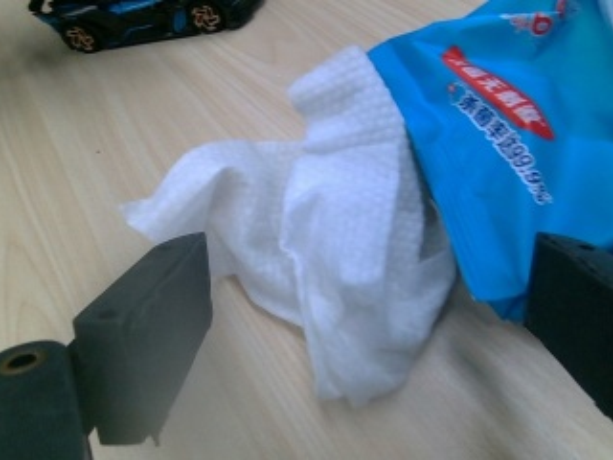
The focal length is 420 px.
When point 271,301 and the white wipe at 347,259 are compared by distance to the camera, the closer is the white wipe at 347,259.
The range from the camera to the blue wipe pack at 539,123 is 0.118 metres.
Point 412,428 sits 0.127 metres from the camera.
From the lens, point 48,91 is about 0.281 metres away.
